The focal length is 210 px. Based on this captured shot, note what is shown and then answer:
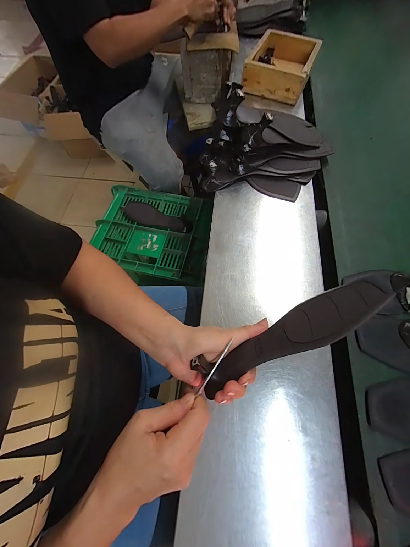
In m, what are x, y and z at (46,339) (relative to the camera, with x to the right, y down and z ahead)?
(-0.140, 0.058, 0.189)

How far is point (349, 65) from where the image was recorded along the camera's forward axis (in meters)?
0.74

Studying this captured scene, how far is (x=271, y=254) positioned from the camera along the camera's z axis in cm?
37.9

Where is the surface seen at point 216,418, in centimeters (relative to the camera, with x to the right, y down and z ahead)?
(1.5, 19.2, 28.5)

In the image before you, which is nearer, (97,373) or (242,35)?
(97,373)

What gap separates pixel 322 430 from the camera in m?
0.28

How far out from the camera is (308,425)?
0.923ft

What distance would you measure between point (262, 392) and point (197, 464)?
118 mm

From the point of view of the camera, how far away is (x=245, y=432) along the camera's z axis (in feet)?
0.91

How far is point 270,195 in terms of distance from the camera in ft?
1.41

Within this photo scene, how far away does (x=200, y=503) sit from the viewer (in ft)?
0.83

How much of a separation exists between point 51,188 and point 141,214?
4.344 feet

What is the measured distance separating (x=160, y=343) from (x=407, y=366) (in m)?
0.37

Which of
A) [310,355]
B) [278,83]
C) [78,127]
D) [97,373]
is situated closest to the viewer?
[97,373]

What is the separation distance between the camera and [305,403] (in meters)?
0.29

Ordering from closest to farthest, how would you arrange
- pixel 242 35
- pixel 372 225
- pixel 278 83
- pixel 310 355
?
1. pixel 310 355
2. pixel 372 225
3. pixel 278 83
4. pixel 242 35

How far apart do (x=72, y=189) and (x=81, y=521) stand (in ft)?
6.03

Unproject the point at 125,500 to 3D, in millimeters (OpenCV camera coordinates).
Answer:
(-72, 205, 194)

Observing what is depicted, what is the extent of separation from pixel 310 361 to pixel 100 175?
1.85 m

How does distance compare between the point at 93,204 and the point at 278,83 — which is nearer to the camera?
the point at 278,83

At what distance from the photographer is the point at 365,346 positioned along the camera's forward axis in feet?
1.08

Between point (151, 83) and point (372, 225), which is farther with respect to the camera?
point (151, 83)
